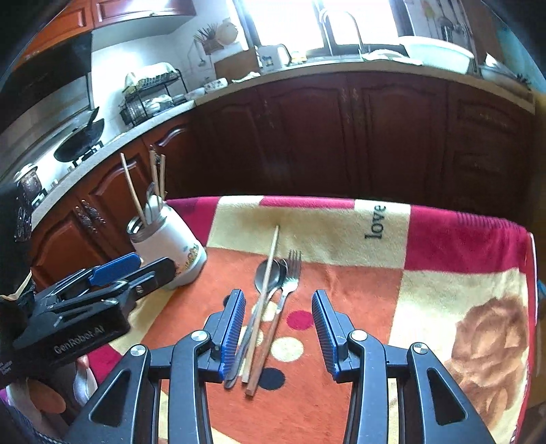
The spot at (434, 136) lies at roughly 59.4 cm from the camera.
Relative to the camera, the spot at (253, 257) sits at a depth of 34.4 cm.
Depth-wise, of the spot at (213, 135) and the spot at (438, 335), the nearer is the spot at (438, 335).
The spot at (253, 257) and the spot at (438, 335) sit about 29.8 cm from each other.
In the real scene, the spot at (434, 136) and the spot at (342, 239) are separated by 76.5 cm, point to point.
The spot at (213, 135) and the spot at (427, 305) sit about 121.8 cm from each other.
